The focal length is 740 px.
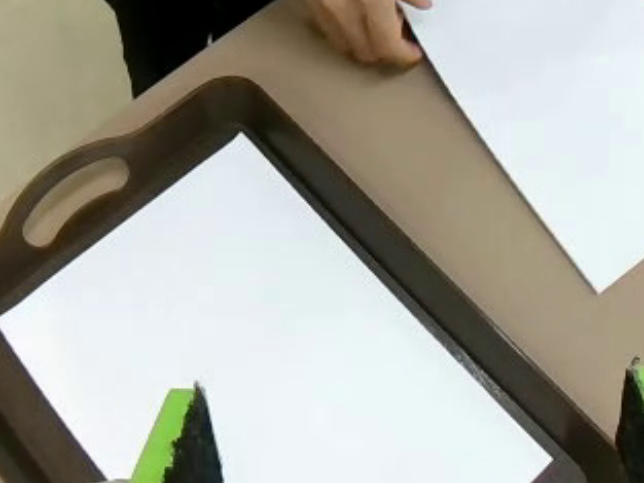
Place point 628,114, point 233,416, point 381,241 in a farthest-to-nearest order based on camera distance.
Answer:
1. point 628,114
2. point 381,241
3. point 233,416

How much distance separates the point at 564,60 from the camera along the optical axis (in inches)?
20.40

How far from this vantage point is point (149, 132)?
1.564 ft

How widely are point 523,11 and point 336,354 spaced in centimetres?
29.8

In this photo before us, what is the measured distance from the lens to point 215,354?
0.438m

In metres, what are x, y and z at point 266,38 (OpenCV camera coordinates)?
(-0.042, -0.146, 0.519)

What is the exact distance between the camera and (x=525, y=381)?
0.433m

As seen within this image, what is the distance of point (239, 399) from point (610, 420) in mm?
228

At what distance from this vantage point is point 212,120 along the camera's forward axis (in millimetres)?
484

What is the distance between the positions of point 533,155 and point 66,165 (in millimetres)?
313

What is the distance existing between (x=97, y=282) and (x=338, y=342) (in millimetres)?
154

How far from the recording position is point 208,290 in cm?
45.1

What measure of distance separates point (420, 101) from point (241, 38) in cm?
13.7

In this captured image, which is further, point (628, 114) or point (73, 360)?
point (628, 114)

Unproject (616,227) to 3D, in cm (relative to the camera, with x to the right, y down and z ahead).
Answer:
(19.9, -0.8, 47.5)

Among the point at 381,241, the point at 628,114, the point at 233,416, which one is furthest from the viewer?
the point at 628,114

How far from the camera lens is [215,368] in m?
0.436

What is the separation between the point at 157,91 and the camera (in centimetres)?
49.7

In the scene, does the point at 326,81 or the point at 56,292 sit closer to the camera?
the point at 56,292

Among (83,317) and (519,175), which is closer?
(83,317)

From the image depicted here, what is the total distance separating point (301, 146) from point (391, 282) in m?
0.106

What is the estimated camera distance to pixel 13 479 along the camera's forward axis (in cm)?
39.7

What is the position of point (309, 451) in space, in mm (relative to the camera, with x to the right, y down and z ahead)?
(-8, 122, 421)
